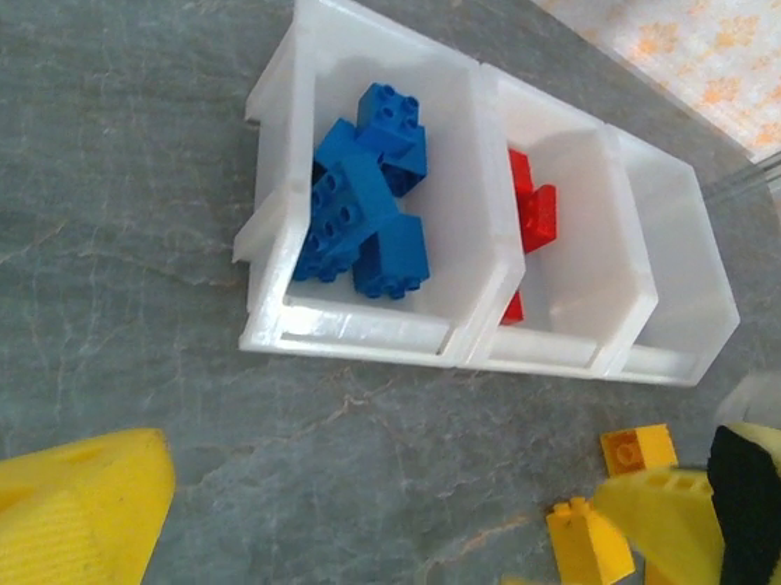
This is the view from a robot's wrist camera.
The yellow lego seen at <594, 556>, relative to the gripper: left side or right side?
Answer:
Right
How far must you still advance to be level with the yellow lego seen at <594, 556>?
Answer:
13.5 centimeters
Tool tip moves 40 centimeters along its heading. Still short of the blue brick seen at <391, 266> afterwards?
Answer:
No
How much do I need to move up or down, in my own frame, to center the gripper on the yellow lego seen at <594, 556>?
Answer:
Down: 21.8 centimeters
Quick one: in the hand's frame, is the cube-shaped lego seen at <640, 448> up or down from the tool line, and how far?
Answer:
Down: 20.8 centimeters
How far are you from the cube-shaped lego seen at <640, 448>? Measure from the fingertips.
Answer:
32.4 centimeters
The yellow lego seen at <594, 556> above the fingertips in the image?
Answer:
No
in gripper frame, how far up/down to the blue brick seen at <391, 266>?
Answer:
Down: 6.6 centimeters
